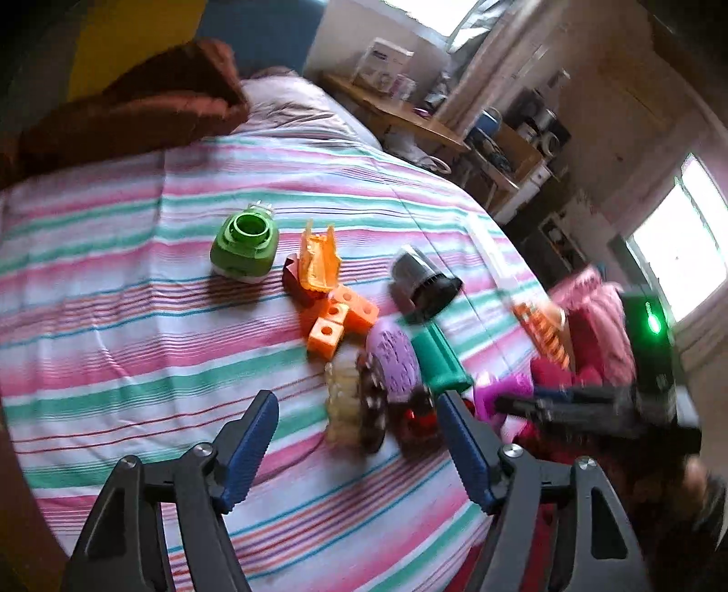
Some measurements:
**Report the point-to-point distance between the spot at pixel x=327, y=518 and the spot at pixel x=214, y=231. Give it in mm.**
I'd say 243 mm.

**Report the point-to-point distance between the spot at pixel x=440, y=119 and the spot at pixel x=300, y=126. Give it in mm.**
I'd say 1153 mm.

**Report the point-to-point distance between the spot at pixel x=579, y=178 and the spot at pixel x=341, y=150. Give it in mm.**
I'd say 2487 mm.

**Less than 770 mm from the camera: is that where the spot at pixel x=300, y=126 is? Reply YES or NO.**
YES

